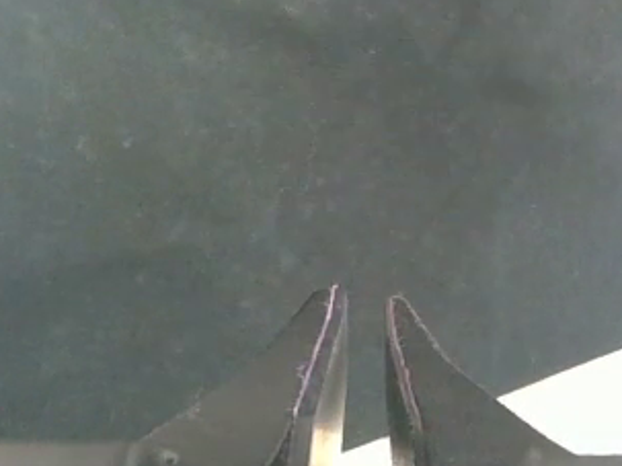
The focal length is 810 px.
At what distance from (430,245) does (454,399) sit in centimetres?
13.1

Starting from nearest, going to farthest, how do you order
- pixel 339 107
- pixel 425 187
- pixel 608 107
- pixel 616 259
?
pixel 339 107 → pixel 425 187 → pixel 608 107 → pixel 616 259

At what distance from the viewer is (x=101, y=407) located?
18.9cm

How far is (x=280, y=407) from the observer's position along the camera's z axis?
0.313 feet

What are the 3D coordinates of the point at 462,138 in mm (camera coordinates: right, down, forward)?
(41, -26, 216)

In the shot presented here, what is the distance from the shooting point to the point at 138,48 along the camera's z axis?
167 millimetres

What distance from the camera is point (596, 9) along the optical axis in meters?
0.218

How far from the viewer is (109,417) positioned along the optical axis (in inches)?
7.51

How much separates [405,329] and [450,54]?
99 mm

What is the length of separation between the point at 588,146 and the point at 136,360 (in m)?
0.147

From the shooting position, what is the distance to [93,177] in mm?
172

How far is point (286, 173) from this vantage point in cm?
19.6

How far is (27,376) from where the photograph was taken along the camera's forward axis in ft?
0.585

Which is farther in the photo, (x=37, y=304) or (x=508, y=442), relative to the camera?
(x=37, y=304)

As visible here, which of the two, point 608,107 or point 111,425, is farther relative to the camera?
point 608,107

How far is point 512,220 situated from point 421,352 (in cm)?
13.4

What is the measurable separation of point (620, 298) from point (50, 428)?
197 mm

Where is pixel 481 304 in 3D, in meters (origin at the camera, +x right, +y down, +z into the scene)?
(0.052, 0.022, 0.242)

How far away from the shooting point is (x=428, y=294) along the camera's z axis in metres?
0.230

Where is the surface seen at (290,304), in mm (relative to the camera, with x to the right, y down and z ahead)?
(-5, 18, 208)

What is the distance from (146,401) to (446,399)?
0.114 m

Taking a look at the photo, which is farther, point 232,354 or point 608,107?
point 608,107

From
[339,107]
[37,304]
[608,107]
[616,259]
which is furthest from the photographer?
[616,259]
